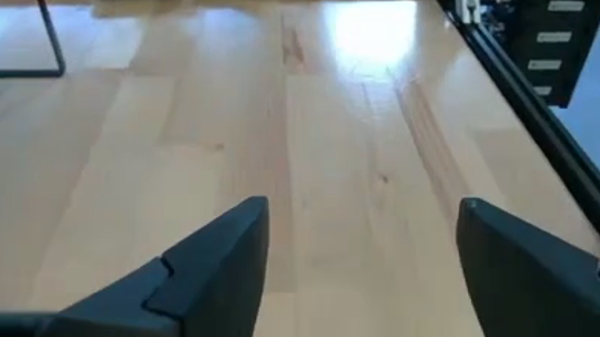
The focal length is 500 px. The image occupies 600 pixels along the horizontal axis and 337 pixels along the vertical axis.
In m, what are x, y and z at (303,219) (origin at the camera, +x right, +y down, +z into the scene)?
(0.002, 0.031, 0.312)

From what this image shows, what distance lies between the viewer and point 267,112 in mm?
399

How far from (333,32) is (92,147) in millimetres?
266

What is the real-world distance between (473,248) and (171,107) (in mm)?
341

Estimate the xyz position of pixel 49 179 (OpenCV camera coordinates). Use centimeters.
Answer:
(-16.7, 0.7, 33.8)

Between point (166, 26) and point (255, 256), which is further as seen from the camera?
point (166, 26)

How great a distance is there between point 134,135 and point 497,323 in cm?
33.2

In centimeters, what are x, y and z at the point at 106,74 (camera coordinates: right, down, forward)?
(-17.2, -8.4, 44.1)

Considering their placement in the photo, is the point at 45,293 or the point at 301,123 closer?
the point at 45,293

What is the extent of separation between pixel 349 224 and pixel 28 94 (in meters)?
0.295

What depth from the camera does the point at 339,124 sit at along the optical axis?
1.270 ft

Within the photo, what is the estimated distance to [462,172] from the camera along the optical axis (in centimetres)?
34.5

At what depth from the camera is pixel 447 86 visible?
16.98 inches

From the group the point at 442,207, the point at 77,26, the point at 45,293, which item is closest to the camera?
the point at 45,293

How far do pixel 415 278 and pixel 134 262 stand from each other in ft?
0.516

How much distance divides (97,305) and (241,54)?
1.402 ft

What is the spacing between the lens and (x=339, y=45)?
1.597ft

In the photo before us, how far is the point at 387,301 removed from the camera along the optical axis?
26.7 cm

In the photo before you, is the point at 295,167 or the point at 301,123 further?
the point at 301,123

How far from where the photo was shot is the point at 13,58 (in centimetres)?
46.1

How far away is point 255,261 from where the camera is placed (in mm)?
93

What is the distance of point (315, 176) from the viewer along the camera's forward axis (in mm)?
341

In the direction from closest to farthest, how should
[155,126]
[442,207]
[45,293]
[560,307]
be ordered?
[560,307], [45,293], [442,207], [155,126]
